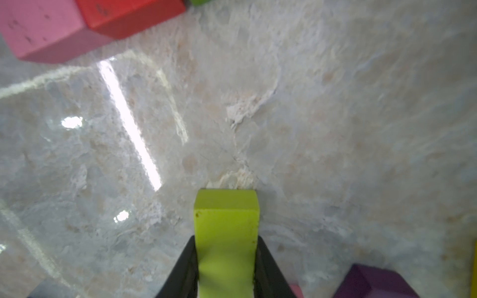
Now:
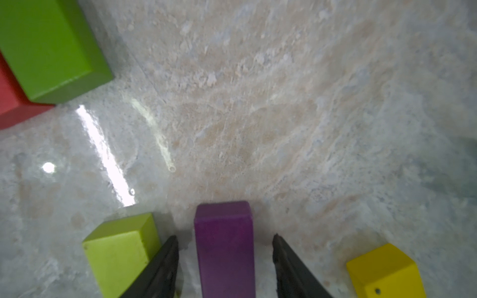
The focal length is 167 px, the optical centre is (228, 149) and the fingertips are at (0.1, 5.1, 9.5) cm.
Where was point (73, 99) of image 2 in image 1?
[209, 2]
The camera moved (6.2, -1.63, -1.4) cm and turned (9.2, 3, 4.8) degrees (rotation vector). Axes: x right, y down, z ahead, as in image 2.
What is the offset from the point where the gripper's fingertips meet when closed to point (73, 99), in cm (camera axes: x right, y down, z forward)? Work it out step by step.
In image 1: (209, 2)
Lens distortion: small
With the camera's turn undone = (209, 2) rotated by (-9.2, -3, -4.8) degrees = (193, 45)
Disparity in x = 193 - 73 = 120 px
Pixels from centre = 193 - 228 = -35 px
Depth = (focal length · move right - pixels from centre · move ahead) / disparity = (167 · 6.2 - (-35) · (-1.4)) / 120 = (1035.4 - 49) / 120 = 986.4 / 120 = 8.2 cm
Right of the camera ≈ -7.6 cm
Down from the camera ≈ -2.3 cm
From the fingertips = (right, down, depth) - fingertips = (-7.6, -2.3, 8.2) - (0.1, 5.1, 9.5) = (-7.7, -7.4, -1.3) cm
If I closed now, would that point be between the fingertips? no
